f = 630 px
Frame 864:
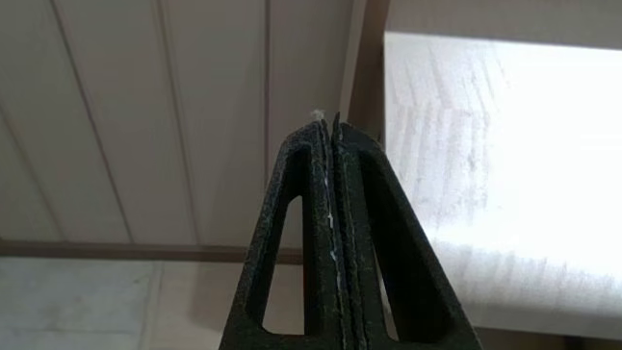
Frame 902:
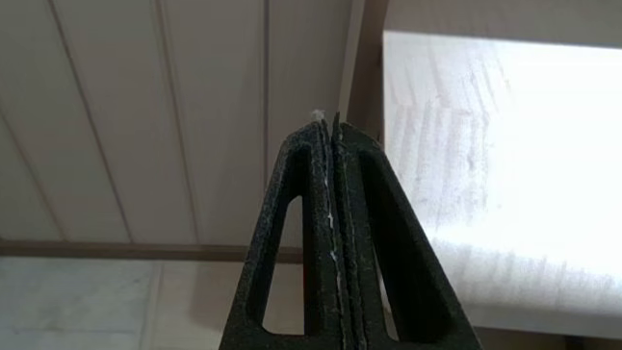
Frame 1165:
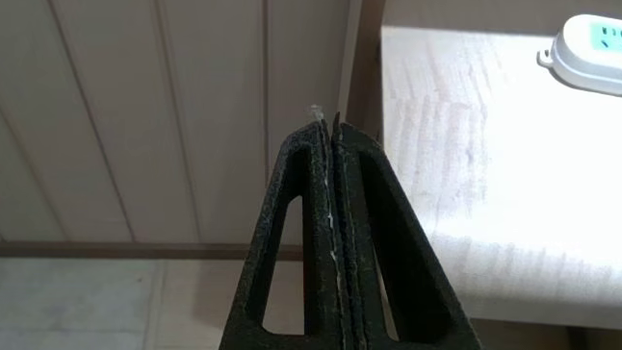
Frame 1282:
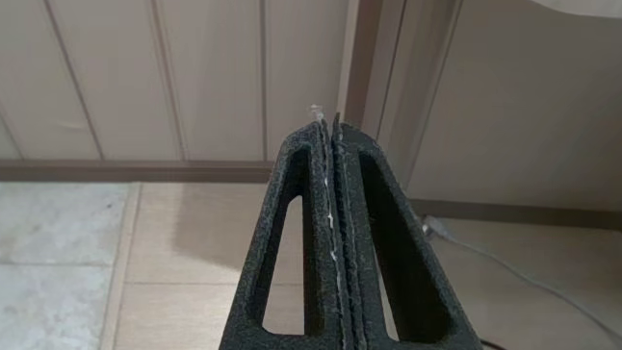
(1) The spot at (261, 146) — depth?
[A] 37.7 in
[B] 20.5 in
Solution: [A] 37.7 in
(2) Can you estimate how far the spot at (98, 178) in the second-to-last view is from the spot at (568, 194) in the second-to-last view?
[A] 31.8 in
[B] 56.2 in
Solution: [A] 31.8 in
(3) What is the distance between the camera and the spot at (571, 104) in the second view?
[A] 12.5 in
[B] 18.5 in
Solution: [B] 18.5 in
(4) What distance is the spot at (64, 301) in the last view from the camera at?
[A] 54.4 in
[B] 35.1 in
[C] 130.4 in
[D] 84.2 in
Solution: [B] 35.1 in
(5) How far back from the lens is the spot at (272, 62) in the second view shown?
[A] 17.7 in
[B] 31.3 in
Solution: [B] 31.3 in
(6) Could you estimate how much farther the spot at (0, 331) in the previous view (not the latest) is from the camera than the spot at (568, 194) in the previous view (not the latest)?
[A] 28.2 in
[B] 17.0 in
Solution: [A] 28.2 in
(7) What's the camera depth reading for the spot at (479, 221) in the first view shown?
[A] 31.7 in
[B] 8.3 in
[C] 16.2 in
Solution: [C] 16.2 in
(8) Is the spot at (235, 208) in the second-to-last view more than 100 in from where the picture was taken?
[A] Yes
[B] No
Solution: [B] No
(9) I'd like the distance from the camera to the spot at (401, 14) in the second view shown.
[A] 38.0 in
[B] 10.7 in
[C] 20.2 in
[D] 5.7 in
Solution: [C] 20.2 in
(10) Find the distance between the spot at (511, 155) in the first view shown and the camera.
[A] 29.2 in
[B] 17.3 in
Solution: [B] 17.3 in
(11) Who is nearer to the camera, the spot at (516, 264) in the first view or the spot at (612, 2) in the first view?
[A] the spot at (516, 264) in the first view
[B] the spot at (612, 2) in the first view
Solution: [A] the spot at (516, 264) in the first view
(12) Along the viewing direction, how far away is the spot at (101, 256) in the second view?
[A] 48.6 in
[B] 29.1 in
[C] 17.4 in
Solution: [A] 48.6 in
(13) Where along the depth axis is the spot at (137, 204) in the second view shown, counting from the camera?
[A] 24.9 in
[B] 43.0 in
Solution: [B] 43.0 in
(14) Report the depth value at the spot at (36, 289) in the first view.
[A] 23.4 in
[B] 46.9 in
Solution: [B] 46.9 in
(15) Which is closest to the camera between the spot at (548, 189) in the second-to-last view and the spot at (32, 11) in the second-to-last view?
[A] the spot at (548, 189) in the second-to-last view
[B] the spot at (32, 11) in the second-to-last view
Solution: [A] the spot at (548, 189) in the second-to-last view
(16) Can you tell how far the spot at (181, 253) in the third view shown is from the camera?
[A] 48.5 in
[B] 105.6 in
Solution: [A] 48.5 in
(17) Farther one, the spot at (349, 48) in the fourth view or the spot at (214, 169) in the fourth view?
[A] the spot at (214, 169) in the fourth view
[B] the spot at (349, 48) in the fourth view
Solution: [A] the spot at (214, 169) in the fourth view
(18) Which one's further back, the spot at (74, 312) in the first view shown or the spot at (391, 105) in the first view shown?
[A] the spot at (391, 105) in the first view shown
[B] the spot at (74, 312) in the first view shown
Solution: [B] the spot at (74, 312) in the first view shown
